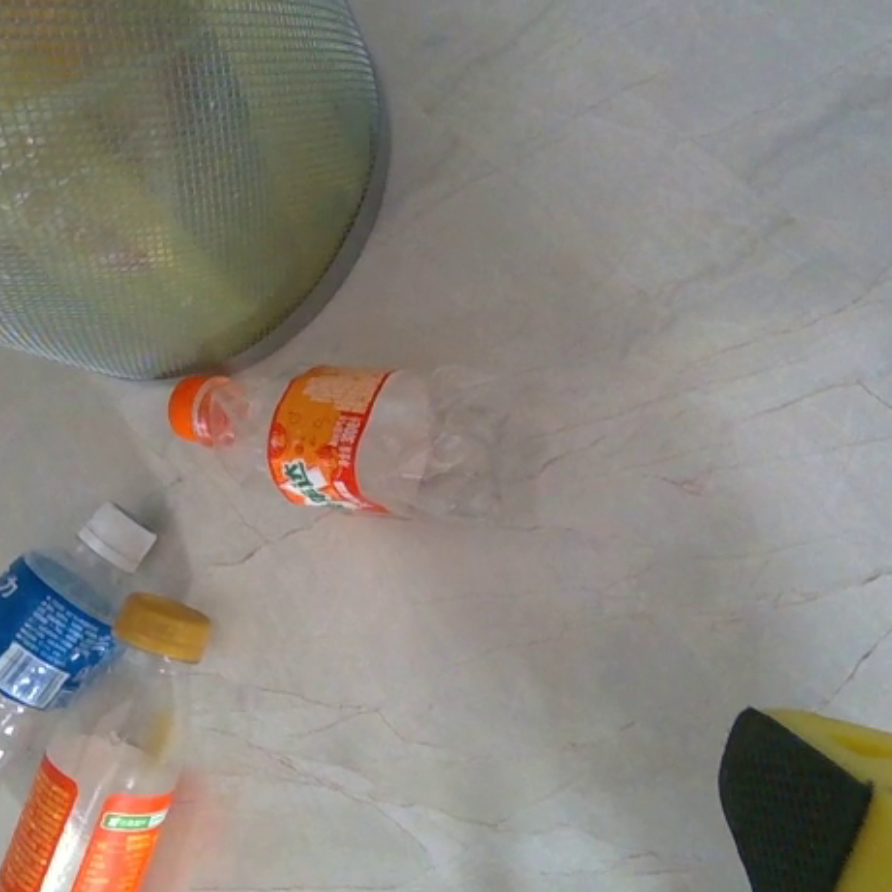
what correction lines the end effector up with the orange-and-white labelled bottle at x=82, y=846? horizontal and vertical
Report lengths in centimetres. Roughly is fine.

left 10 centimeters, down 20 centimeters

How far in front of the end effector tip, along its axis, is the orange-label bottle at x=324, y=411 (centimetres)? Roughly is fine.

20 centimeters

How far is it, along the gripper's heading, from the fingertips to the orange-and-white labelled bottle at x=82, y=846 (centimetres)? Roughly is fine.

13 centimeters

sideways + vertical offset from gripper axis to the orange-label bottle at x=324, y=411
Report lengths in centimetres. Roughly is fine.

left 1 centimeter, down 3 centimeters

